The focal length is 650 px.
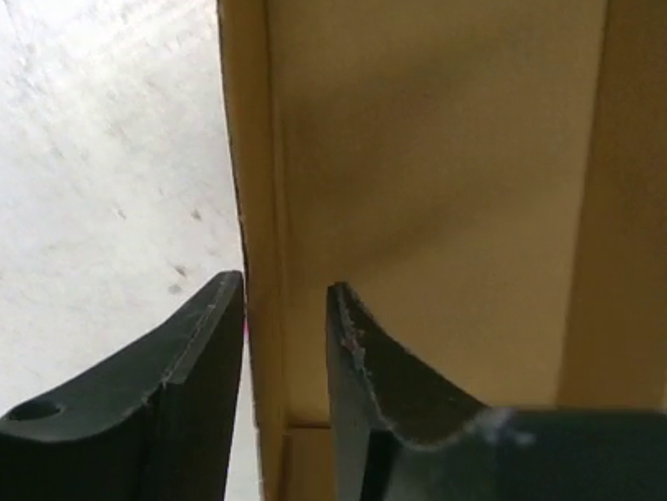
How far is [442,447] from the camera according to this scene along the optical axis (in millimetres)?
40

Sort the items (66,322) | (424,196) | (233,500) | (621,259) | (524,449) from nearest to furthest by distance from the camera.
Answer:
(524,449), (621,259), (424,196), (66,322), (233,500)

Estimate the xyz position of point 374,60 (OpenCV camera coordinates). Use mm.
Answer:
(11, -50, 170)

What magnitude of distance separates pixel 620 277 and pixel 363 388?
0.347 ft

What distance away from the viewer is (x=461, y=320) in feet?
0.660

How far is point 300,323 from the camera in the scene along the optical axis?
203 mm

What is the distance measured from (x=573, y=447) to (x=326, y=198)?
15.6 centimetres

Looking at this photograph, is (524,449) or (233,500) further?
(233,500)

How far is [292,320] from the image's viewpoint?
203 mm

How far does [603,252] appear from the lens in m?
0.175

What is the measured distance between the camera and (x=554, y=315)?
0.200 metres

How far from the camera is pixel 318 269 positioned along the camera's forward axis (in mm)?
195

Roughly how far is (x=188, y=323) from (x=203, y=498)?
2.8cm

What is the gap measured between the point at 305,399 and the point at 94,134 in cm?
10.6

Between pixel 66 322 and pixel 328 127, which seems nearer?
pixel 328 127

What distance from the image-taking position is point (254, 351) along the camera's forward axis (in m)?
0.155

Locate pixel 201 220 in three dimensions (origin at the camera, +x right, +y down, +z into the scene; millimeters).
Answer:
(-40, -9, 194)

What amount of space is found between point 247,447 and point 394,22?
0.148 m

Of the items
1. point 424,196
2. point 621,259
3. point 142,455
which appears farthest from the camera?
point 424,196

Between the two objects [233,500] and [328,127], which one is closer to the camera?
[328,127]

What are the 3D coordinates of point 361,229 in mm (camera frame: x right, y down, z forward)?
(8, -6, 190)

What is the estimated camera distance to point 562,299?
197mm

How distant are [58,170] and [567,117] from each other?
146 mm
